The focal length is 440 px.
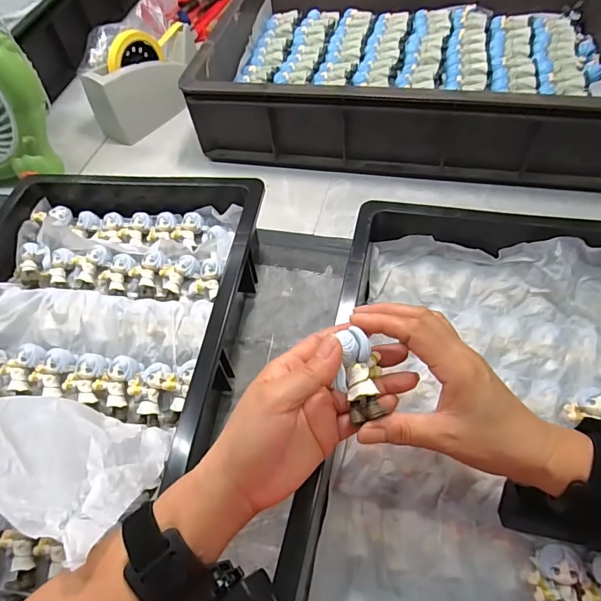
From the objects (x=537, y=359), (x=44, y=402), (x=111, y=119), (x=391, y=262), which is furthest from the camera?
(x=111, y=119)

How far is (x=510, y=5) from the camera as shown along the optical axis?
0.677m

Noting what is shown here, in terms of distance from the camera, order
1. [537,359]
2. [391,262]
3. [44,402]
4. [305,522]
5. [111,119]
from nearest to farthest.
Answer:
1. [305,522]
2. [44,402]
3. [537,359]
4. [391,262]
5. [111,119]

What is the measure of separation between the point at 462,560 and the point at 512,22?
2.349 feet

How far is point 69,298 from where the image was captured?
0.446 m

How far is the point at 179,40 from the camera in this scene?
687 millimetres

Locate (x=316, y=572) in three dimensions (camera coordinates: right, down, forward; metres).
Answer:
(0.012, 0.200, 0.312)

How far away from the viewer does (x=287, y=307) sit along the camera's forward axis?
1.618ft

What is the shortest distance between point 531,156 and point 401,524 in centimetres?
43.8

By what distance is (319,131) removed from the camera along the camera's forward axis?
1.886 ft

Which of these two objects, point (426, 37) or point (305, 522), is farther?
point (426, 37)

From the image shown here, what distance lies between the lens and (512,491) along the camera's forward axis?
305mm

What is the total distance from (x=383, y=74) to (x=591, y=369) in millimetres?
473

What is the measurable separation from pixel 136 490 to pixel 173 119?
1.930 ft

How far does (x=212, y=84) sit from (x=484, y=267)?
1.295ft

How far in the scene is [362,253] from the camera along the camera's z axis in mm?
418

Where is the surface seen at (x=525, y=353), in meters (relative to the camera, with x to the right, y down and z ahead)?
(0.210, 0.050, 0.405)

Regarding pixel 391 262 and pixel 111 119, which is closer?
pixel 391 262

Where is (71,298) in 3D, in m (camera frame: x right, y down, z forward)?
(-0.232, -0.001, 0.444)

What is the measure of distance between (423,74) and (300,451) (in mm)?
562

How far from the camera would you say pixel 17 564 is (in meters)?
0.339

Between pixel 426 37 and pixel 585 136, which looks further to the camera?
pixel 426 37

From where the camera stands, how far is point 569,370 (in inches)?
15.44
